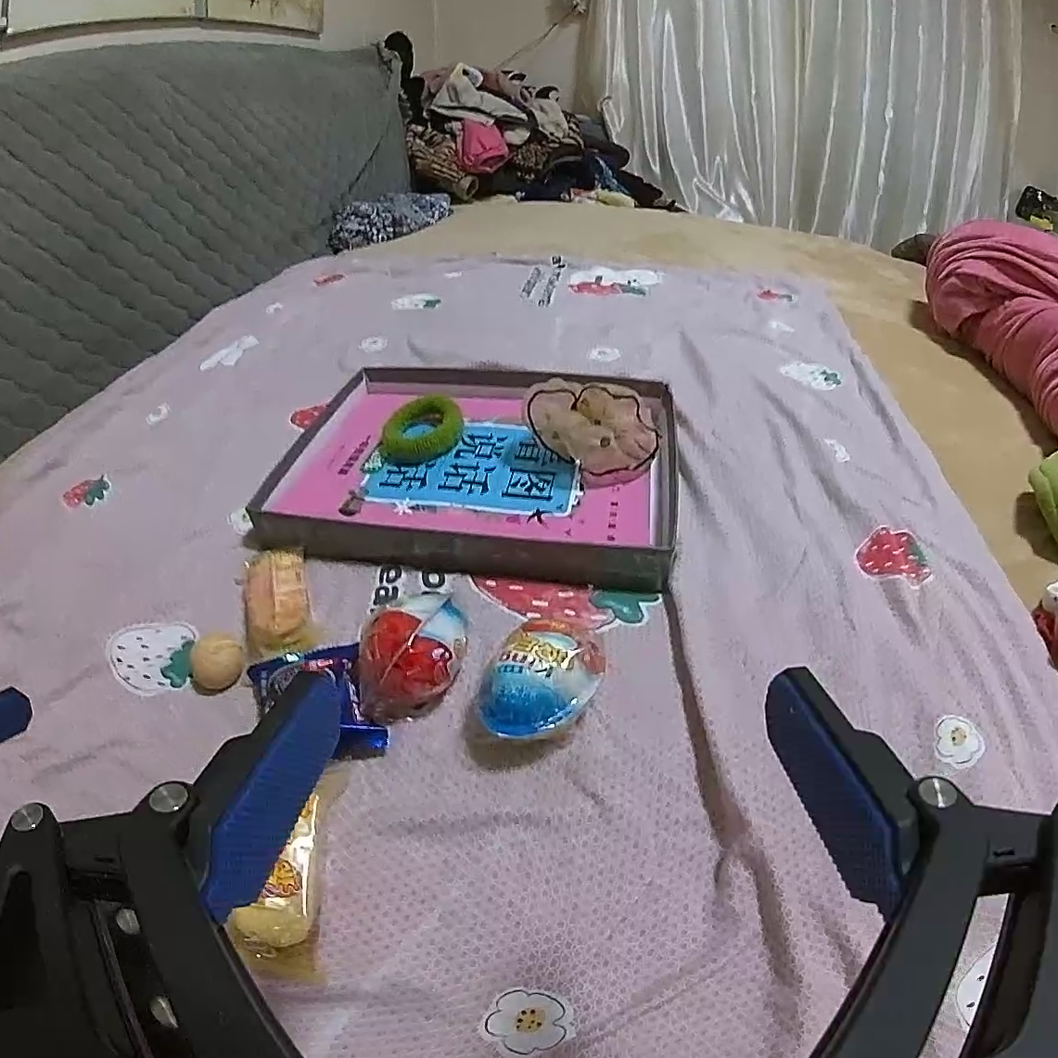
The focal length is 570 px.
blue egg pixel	(540,681)
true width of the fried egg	not found
